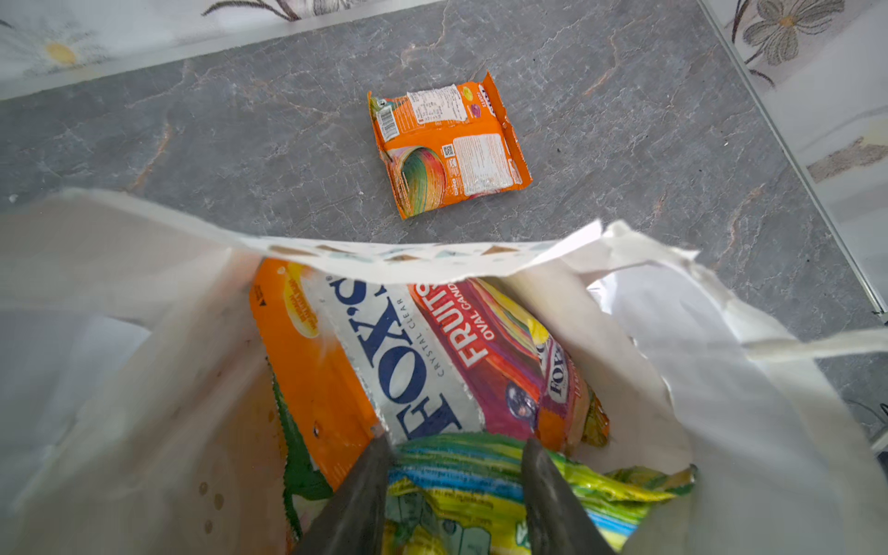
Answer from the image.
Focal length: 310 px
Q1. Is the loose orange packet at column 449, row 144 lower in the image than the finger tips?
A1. No.

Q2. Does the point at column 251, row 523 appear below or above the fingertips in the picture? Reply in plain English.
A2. The point at column 251, row 523 appears below the fingertips in the picture.

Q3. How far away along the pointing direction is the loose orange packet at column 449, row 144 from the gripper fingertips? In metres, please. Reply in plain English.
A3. The forward offset of the loose orange packet at column 449, row 144 from the gripper's fingertips along the approach axis is 0.290 metres.

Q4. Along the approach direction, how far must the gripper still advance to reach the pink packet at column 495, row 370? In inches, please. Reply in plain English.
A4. The fingertips would come level with the pink packet at column 495, row 370 after a forward move of 1.2 inches.

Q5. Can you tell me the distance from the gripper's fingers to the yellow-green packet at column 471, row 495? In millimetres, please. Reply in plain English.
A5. The gap between the jaw tips and the yellow-green packet at column 471, row 495 is about 12 millimetres.

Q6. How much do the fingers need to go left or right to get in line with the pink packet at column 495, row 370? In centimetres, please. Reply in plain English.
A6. The side-to-side move that centers the gripper on the pink packet at column 495, row 370 is 1.7 centimetres right.

